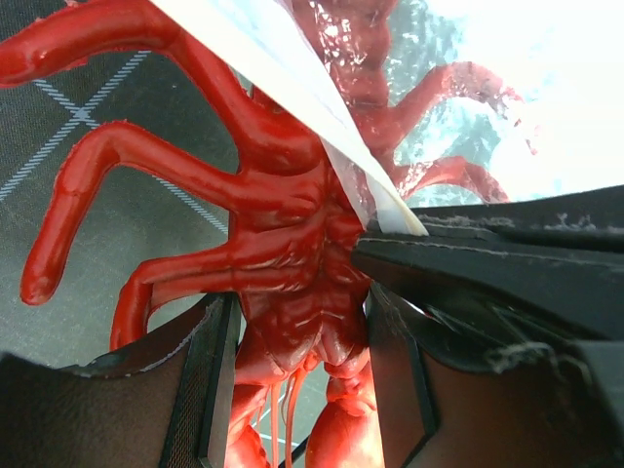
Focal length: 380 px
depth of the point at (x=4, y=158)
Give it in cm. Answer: The depth is 13.2 centimeters.
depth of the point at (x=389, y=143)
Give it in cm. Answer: The depth is 10.9 centimeters.
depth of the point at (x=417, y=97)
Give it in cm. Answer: The depth is 11.2 centimeters.
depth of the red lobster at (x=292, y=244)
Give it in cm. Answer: The depth is 10.7 centimeters.
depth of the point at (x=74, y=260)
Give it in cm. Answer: The depth is 16.1 centimeters.
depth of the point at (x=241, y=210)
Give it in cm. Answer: The depth is 10.3 centimeters.
